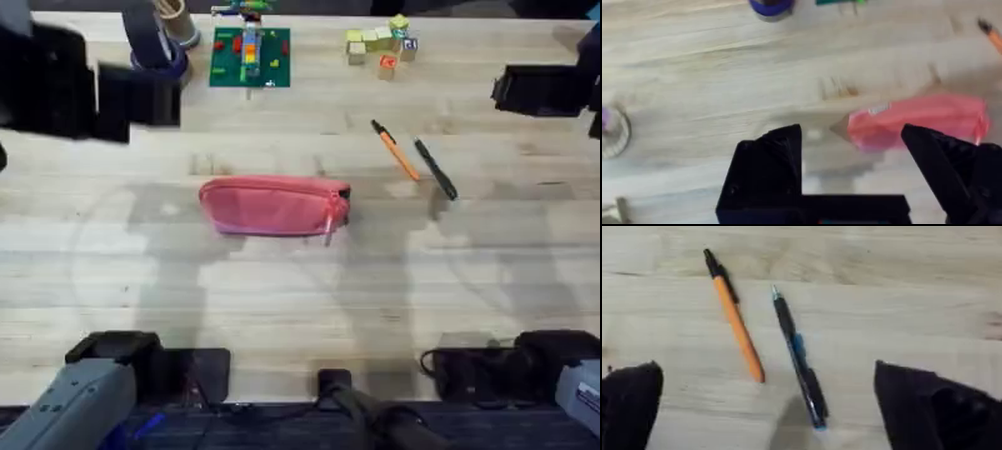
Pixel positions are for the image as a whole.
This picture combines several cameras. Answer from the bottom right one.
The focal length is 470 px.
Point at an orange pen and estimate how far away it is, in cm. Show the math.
Pixel: (733, 320)
Endpoints: (710, 250), (761, 383)
Size in pixels = sqrt((761 - 710)^2 + (383 - 250)^2) = 142 px
Physical size ≈ 14.5 cm
Distance from the camera = focal length * physical size / size in pixels = 470 * 14.5 / 142 = 48.0 cm
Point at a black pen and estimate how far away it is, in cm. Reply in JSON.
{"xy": [797, 359], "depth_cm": 43.6}
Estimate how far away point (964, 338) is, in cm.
42.1
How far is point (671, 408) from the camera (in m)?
0.45
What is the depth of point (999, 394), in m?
0.41
